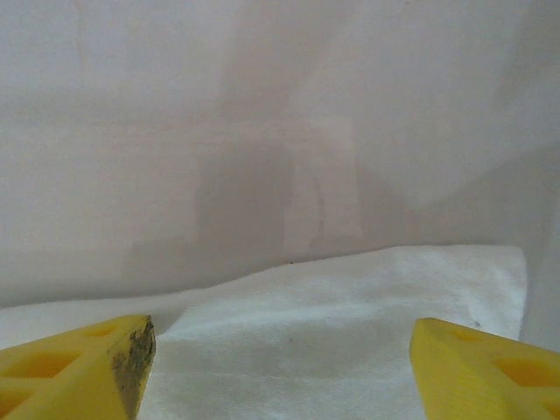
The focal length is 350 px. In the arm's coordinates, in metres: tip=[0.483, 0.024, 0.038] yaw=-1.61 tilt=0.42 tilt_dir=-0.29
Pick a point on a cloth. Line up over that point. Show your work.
Cloth: pixel (306, 340)
Spot straight below the gripper: (276, 309)
Offset right in the picture ≈ 0.010 m
Offset up in the picture ≈ -0.011 m
Picture right, in the arm's axes = (cos(yaw), sin(yaw)) = (cos(-1.61), sin(-1.61)) = (-0.039, -0.999)
Picture up, in the arm's axes = (-sin(yaw), cos(yaw)) = (0.999, -0.039)
Move = offset right × picture right + offset up × picture up = 0.010 × (-0.039, -0.999) + (-0.011) × (0.999, -0.039) = (-0.011, -0.010) m
Target = tip + move = (0.483, 0.024) + (-0.011, -0.010) = (0.472, 0.014) m
Length of the move = √((-0.011)² + (-0.010)²) = 0.015 m
Already lined up (within 0.02 m)? 0.015 < 0.02, so yes
